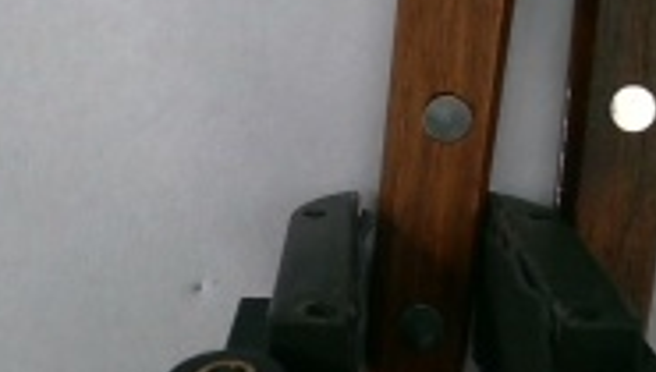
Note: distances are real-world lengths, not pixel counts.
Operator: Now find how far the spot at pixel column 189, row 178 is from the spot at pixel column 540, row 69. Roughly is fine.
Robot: 5cm
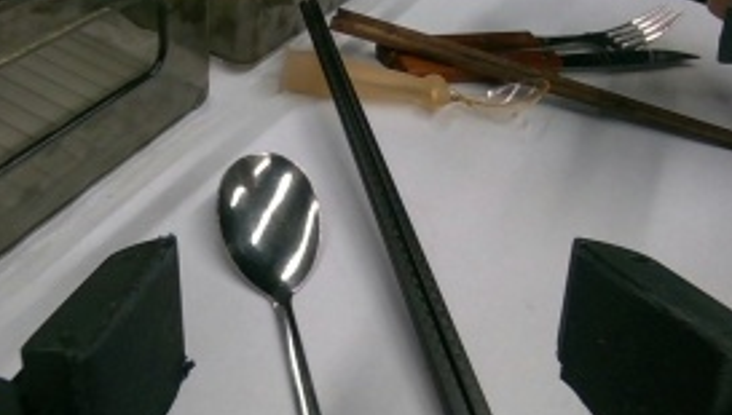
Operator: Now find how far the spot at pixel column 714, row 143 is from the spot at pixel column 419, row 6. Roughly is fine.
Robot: 18cm
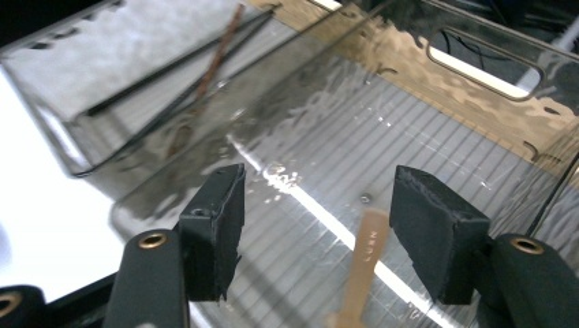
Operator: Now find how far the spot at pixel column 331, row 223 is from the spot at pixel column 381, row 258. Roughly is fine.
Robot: 4cm
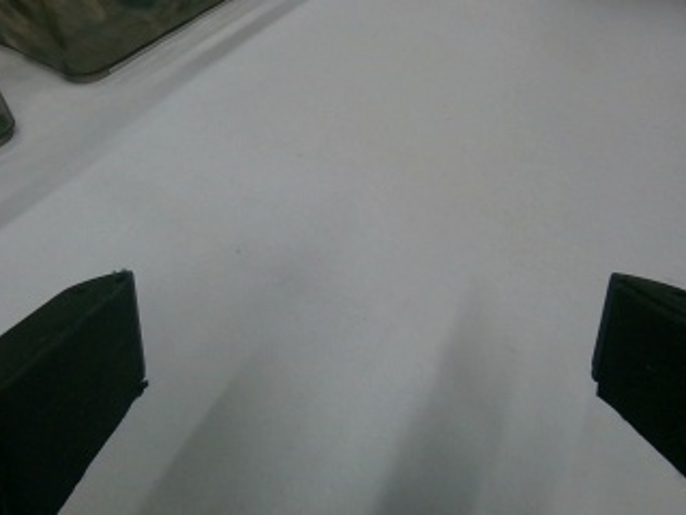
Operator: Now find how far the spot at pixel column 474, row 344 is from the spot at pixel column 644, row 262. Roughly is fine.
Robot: 8cm
